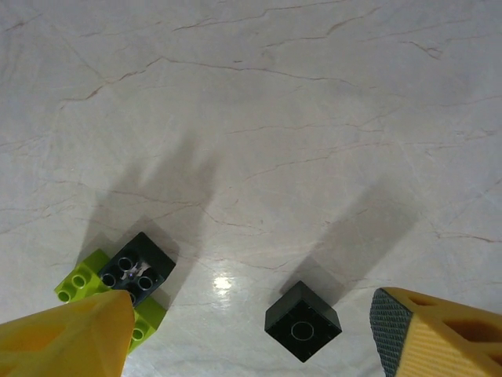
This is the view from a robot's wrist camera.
Is the green brick @ (x=74, y=285) left or right of the robot hand?
Easy: left.
the black cube @ (x=303, y=320) relative to the jaws, all three axes please
Approximately 3.1 cm to the right, 7.3 cm down and 5.8 cm forward.
Estimate how much forward motion is left before the fingertips draw level with the green brick @ (x=74, y=285).
7.2 cm.
